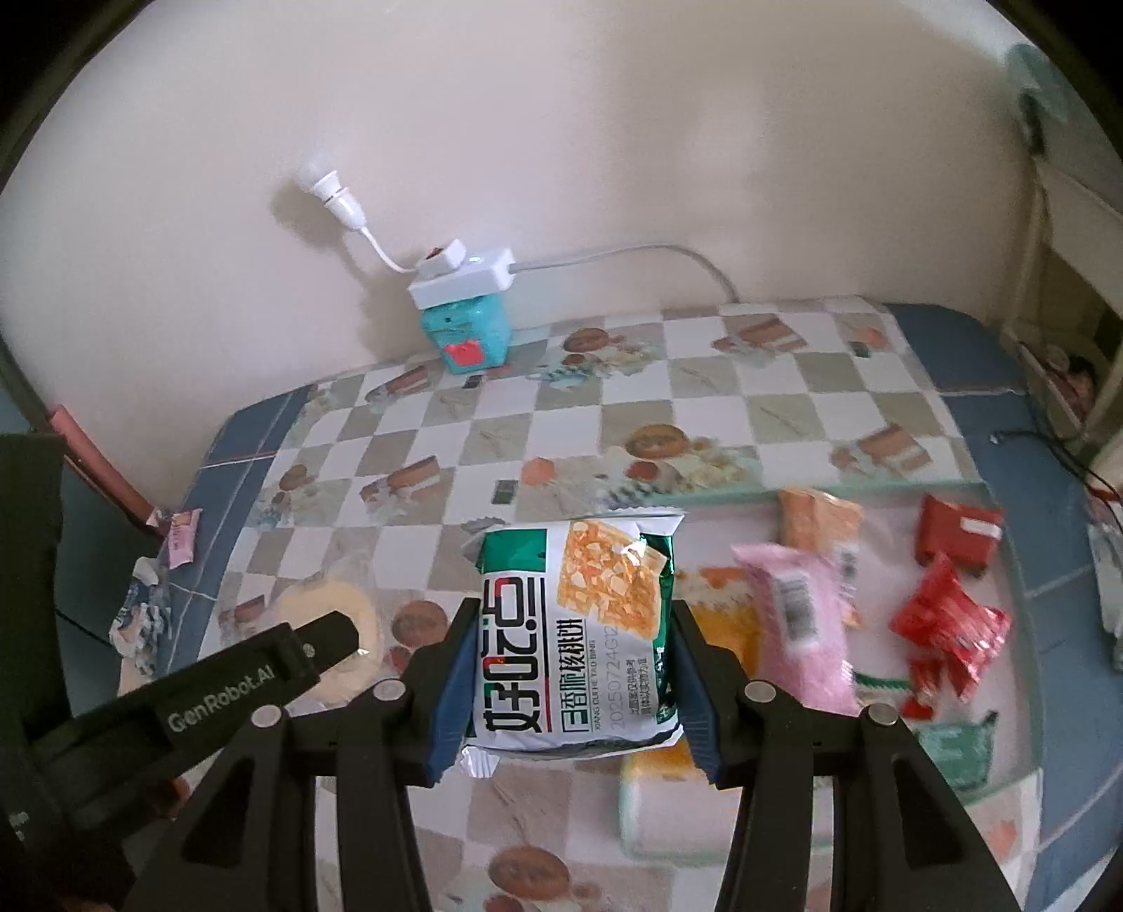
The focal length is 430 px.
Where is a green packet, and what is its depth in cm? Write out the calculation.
Location: (575, 606)
Edge pixels: (478, 634), (667, 635)
Apparent size = √((667 - 478)² + (635 - 634)²) = 189 px
Physical size ≈ 4.5 cm
Distance = focal length · physical size / apparent size = 430 · 4.5 / 189 = 10.2 cm
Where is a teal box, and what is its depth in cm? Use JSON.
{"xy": [469, 330], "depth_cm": 41.5}
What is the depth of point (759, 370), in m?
0.37
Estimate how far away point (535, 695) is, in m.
0.09
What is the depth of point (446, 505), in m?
0.36
